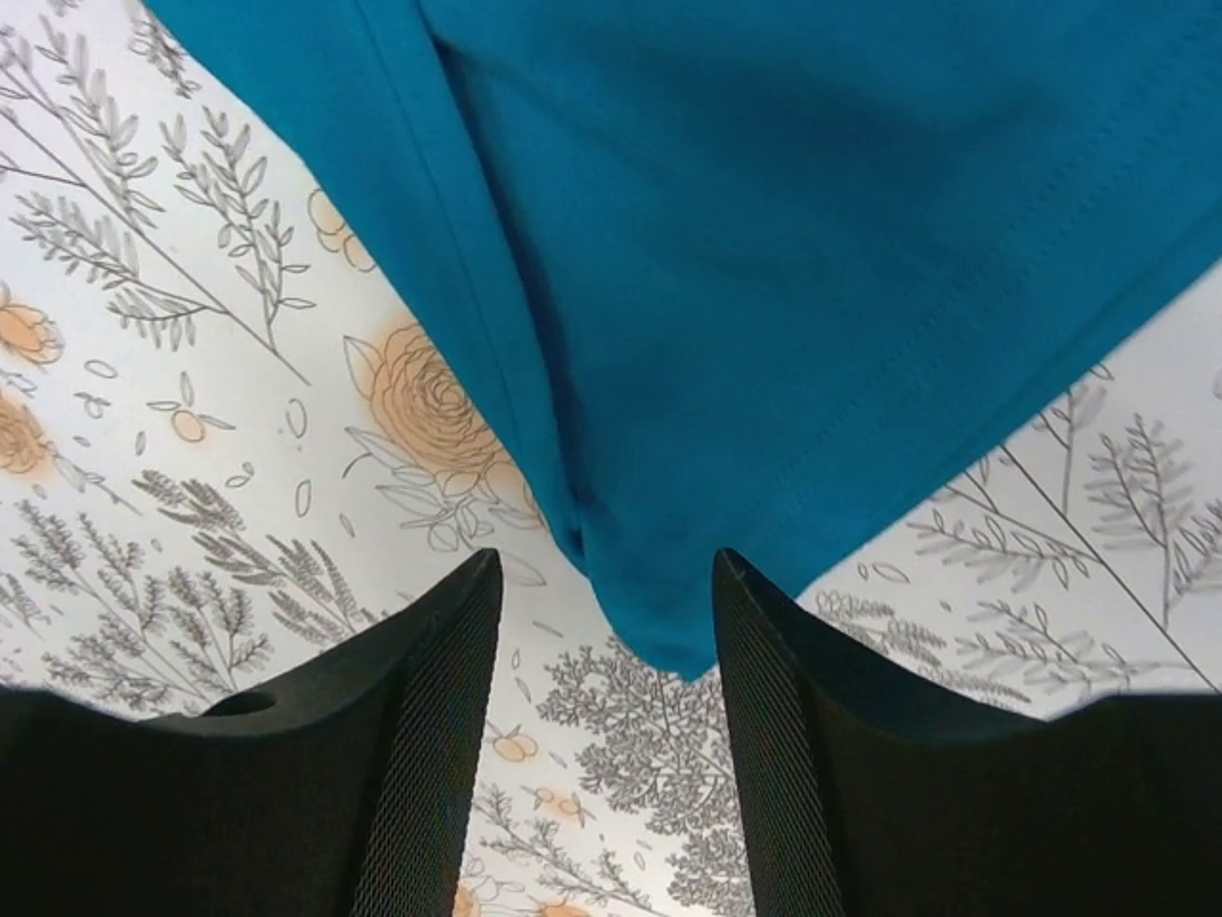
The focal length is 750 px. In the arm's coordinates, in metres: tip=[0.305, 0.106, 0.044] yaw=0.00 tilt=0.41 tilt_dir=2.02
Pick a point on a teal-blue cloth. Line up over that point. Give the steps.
Teal-blue cloth: at (749, 262)
Spot straight below the gripper: (630, 487)
Error right in the picture ≈ 0.023 m
Error up in the picture ≈ 0.053 m
Picture right, in the arm's axes = (cos(yaw), sin(yaw)) = (cos(0.00), sin(0.00)) = (1.000, 0.000)
Picture up, in the arm's axes = (-sin(yaw), cos(yaw)) = (0.000, 1.000)
Move = error right × picture right + error up × picture up = 0.023 × (1.000, 0.000) + 0.053 × (0.000, 1.000) = (0.023, 0.053) m
Target = tip + move = (0.305, 0.106) + (0.023, 0.053) = (0.328, 0.159) m
Length of the move = √(0.023² + 0.053²) = 0.058 m
Lined up before the move (within 0.02 m)? 0.058 ≥ 0.02, so no
